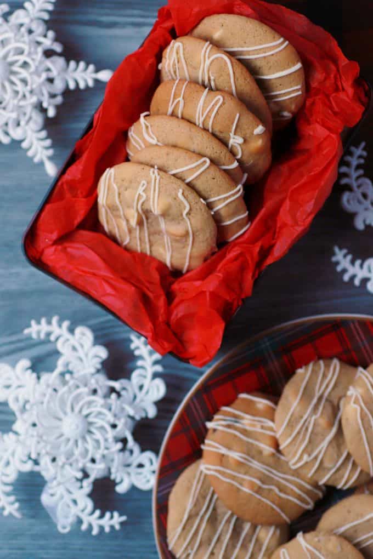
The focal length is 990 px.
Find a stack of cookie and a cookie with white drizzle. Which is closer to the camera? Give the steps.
Stack of cookie: at (203, 142), depth ≈ 46.3 cm
Cookie with white drizzle: at (253, 465), depth ≈ 51.9 cm
Comparison: 46.3 < 51.9
Closer: stack of cookie
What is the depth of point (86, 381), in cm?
53.3
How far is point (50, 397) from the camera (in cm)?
52.8
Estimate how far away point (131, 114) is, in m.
0.503
